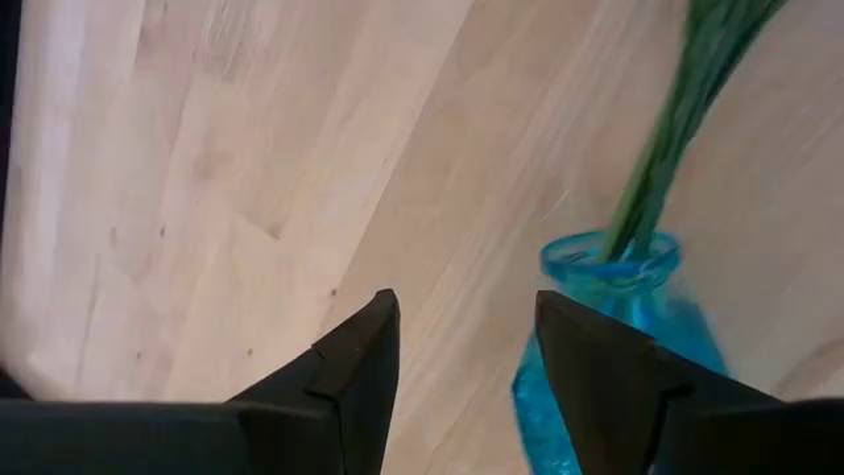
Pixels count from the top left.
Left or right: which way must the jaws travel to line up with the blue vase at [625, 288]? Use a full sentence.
With the gripper as reference, the blue vase at [625, 288] sits to the right.
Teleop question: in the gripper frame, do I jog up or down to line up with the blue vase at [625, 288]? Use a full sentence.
In the tool frame, pointing straight at the blue vase at [625, 288] requires the gripper to move down.
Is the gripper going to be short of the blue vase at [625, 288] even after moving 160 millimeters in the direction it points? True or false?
False
